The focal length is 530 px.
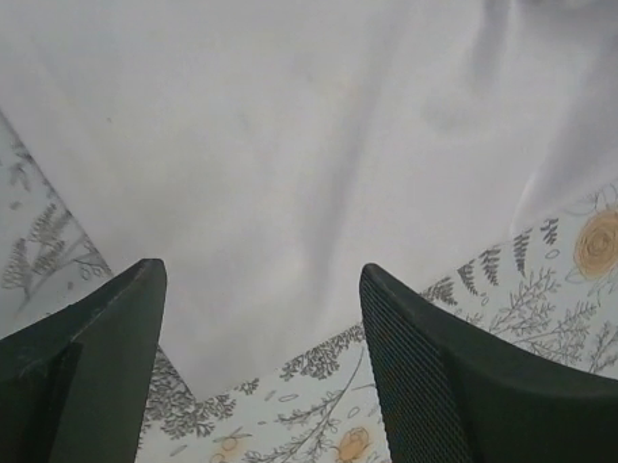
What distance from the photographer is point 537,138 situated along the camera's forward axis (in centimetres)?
26.0

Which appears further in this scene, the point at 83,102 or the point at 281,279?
the point at 281,279

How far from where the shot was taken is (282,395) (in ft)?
0.801

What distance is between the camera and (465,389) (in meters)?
0.074

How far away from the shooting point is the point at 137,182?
0.185m

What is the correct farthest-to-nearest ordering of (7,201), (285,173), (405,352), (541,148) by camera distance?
(541,148) → (285,173) → (7,201) → (405,352)

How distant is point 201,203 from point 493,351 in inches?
5.25

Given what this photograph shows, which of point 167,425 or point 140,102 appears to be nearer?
point 140,102

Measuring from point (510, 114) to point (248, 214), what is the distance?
0.131 meters

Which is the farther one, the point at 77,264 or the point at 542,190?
the point at 542,190

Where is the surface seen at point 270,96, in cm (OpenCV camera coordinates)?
(-1.5, -5.0, 19.6)

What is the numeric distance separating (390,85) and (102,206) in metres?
0.122

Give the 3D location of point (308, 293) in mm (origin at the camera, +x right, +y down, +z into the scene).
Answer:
(-1, 26, 232)

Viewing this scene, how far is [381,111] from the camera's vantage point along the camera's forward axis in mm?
219

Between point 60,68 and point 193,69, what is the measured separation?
0.044 metres

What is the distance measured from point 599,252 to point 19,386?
0.313 metres

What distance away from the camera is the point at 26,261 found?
6.96 inches

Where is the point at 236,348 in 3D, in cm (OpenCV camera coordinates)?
(-3.1, 4.9, 22.5)

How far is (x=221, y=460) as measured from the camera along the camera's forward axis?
242 millimetres

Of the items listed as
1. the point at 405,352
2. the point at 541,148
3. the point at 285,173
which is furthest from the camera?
the point at 541,148

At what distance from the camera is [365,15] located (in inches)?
7.95

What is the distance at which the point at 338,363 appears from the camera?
0.252m

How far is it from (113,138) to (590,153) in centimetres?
23.3
